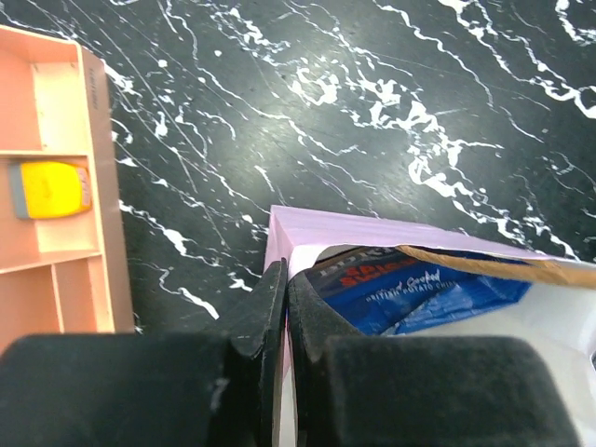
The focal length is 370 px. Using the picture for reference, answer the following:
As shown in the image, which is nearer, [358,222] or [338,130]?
[358,222]

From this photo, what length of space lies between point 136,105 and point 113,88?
0.078 feet

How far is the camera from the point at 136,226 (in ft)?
1.088

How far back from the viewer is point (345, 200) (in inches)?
13.37

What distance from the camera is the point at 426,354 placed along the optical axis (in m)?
0.033

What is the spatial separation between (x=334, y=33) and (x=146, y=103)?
0.577 ft

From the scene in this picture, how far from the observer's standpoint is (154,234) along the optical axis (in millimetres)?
333

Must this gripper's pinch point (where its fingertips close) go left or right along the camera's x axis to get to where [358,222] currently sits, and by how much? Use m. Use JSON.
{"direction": "right", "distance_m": 0.054}

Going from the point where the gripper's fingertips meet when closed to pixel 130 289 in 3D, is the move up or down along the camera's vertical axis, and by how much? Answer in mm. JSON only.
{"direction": "down", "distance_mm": 40}

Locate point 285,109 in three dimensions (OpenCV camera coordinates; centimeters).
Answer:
(-0.5, -10.4, 32.5)

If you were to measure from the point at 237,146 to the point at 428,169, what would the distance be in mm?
177

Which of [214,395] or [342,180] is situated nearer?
[214,395]

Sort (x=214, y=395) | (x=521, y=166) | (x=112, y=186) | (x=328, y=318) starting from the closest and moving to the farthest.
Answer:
1. (x=214, y=395)
2. (x=328, y=318)
3. (x=112, y=186)
4. (x=521, y=166)

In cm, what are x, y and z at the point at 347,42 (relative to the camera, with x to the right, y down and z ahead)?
(5.0, -16.2, 32.0)

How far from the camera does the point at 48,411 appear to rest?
0.030m

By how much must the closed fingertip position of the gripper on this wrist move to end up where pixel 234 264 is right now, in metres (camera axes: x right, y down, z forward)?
(-0.051, 0.017, 0.192)

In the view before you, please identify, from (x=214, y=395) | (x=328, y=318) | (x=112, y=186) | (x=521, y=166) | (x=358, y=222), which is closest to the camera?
(x=214, y=395)

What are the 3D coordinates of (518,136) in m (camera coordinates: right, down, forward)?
(0.213, -0.084, 0.339)

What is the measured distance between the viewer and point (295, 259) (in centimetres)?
13.3

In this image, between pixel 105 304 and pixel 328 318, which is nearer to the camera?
pixel 328 318

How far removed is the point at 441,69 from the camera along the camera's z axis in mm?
327

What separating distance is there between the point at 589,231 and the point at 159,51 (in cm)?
43.8

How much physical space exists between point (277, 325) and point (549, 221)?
1.210 ft

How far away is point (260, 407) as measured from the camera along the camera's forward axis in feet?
0.193

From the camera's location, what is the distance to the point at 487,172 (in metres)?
0.342

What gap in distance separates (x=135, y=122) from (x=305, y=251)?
0.254m

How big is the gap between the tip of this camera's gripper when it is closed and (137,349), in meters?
0.117
